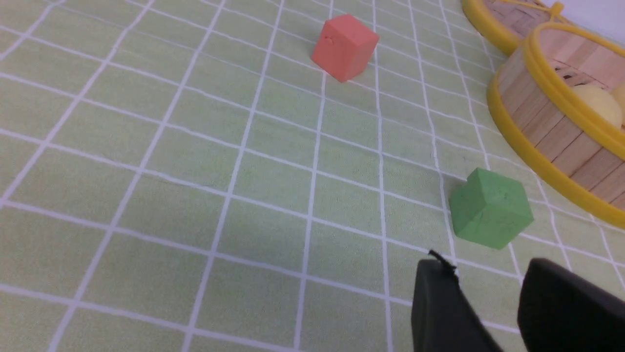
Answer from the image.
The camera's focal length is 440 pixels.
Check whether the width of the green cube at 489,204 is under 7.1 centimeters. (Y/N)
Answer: Y
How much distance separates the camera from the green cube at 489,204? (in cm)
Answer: 27.0 centimeters, roughly.
